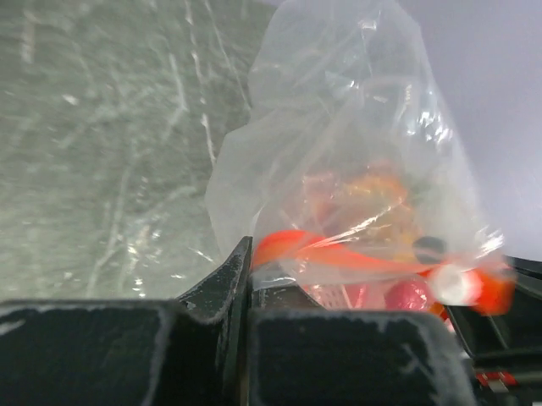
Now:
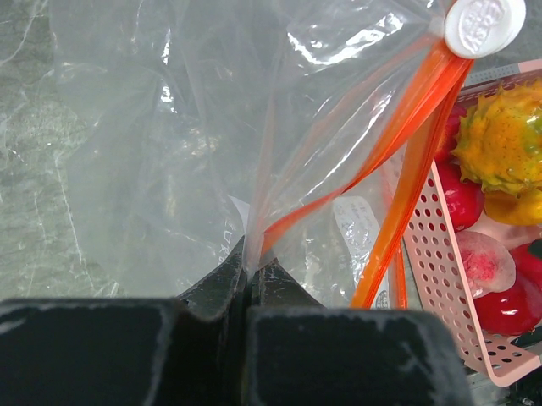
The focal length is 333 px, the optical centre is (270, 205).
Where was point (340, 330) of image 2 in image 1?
on the gripper
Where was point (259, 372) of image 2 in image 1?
on the gripper
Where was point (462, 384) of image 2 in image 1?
on the gripper
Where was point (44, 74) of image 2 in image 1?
[26, 170]
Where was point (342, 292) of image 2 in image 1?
hidden
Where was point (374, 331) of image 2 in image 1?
on the gripper
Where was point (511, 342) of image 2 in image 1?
hidden
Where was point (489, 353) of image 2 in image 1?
hidden
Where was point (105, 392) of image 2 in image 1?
on the gripper
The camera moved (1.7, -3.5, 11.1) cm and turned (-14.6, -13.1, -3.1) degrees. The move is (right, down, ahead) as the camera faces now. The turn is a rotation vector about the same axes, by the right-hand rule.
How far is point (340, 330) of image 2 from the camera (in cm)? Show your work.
Same point in image 1: it moves with the camera, so can't triangulate
Estimated depth ≈ 3.3 cm
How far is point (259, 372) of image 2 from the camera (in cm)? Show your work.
Same point in image 1: it moves with the camera, so can't triangulate
Estimated depth ≈ 3.0 cm
